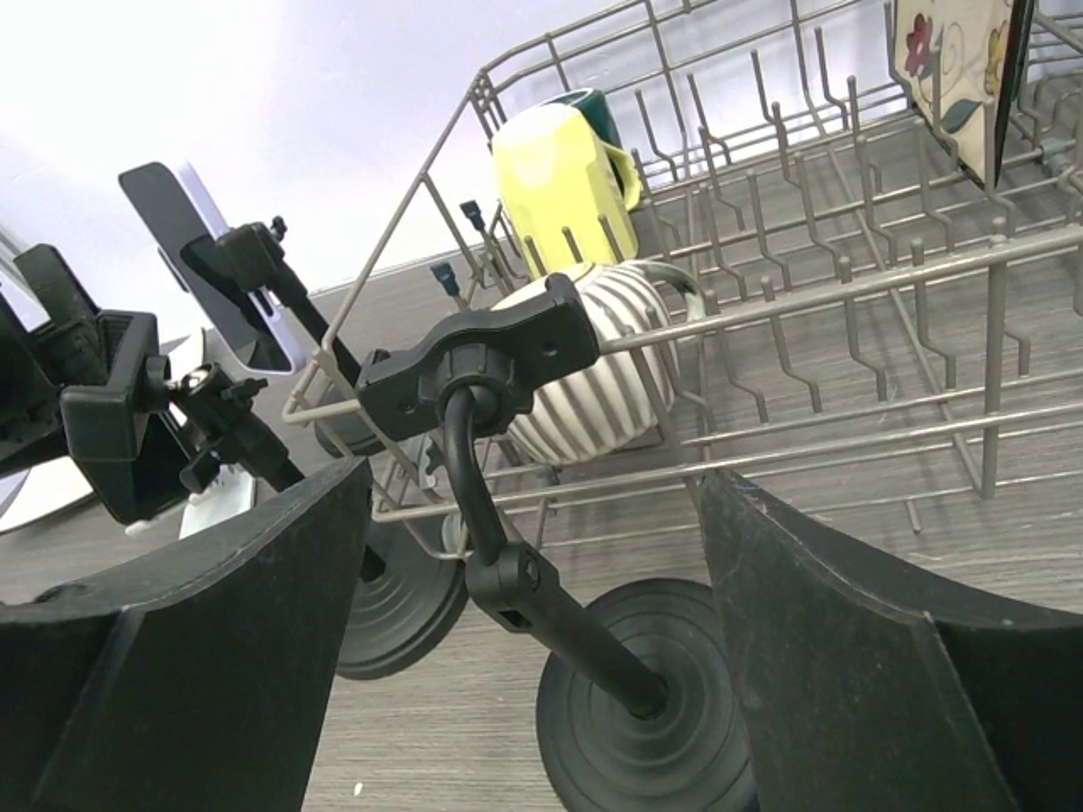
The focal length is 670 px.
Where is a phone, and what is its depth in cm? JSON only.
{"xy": [171, 198], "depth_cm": 37.9}
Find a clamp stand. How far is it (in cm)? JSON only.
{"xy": [640, 728], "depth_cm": 27.1}
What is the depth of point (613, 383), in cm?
29.0
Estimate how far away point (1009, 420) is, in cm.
22.1
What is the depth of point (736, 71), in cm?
57.0
